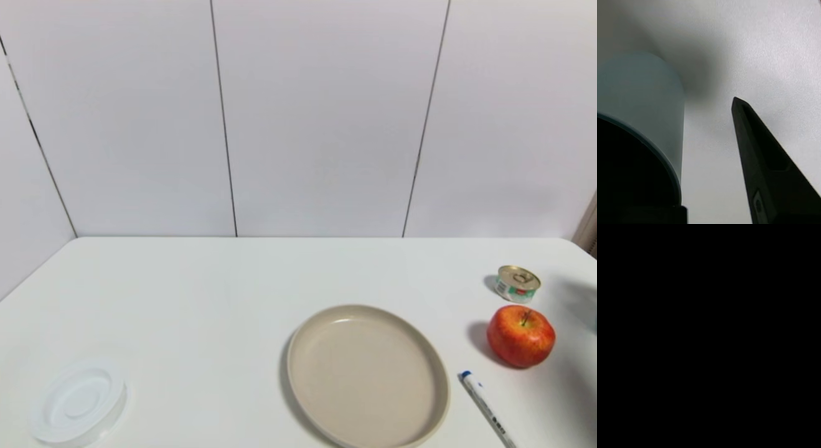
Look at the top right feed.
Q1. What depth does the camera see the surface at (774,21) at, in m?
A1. 0.154 m

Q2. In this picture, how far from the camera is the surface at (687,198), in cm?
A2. 21.9 cm

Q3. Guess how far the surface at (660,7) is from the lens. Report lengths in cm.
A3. 14.2 cm

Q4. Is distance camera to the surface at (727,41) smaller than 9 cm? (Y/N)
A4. N

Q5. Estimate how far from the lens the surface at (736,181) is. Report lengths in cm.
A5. 21.3 cm

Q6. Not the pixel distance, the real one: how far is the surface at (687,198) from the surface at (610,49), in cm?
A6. 16.3 cm

